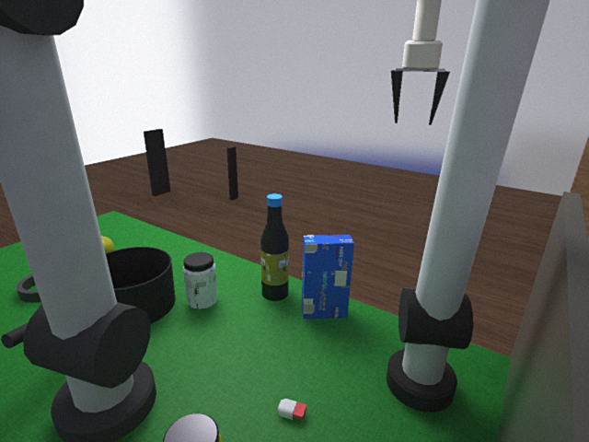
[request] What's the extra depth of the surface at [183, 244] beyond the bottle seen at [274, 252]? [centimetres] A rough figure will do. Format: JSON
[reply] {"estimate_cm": 28}
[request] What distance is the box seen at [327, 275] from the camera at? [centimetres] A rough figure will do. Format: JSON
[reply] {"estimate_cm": 71}
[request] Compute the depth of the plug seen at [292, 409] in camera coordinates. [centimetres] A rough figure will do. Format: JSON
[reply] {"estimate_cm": 54}
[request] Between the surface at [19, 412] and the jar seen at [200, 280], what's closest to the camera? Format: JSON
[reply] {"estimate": "surface at [19, 412]"}
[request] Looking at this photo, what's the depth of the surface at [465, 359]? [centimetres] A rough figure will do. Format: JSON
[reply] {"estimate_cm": 66}
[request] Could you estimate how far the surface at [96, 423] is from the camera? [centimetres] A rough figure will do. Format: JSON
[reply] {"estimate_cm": 49}
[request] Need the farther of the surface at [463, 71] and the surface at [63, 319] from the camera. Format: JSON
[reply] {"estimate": "surface at [63, 319]"}
